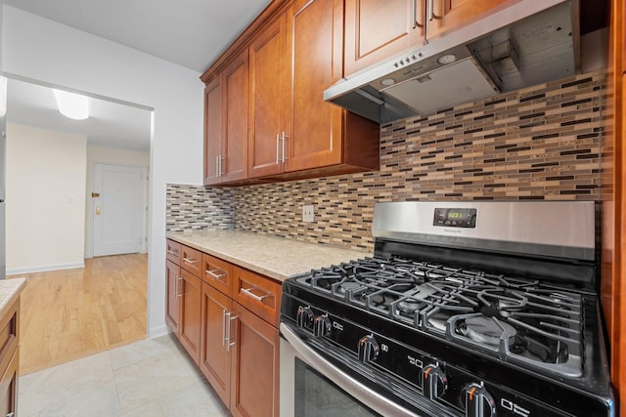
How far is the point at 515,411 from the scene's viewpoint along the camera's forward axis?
420 mm

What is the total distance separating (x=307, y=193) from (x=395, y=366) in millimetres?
1341

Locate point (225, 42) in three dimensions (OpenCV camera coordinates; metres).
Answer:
(-0.68, -1.30, 2.06)

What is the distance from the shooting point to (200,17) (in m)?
1.78

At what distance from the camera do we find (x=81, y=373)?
1.74 metres

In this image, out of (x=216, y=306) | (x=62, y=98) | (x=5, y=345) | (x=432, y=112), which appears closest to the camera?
(x=5, y=345)

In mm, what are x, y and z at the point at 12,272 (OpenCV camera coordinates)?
(-4674, 1003, 4102)

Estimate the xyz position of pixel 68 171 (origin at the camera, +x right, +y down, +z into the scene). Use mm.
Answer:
(-4269, -650, 4617)

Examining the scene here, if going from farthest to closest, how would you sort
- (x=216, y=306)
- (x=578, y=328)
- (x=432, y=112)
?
(x=216, y=306)
(x=432, y=112)
(x=578, y=328)

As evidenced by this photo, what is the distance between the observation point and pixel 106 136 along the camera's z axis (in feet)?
15.5

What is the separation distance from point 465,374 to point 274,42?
1828 millimetres

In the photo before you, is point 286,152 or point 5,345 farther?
point 286,152

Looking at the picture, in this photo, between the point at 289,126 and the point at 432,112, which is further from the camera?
the point at 289,126

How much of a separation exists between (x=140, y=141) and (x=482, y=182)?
18.7ft

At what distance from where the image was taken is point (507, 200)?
0.97 meters

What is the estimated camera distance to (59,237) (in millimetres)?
4516

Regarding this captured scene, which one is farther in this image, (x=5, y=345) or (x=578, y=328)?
(x=5, y=345)

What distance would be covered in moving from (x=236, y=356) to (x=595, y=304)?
4.27 ft

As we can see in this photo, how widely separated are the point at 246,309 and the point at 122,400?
3.55 feet

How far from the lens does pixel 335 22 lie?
1.23m

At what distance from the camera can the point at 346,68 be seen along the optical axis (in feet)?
3.87

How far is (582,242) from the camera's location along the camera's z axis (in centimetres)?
77

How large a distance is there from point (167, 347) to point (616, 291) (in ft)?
8.33
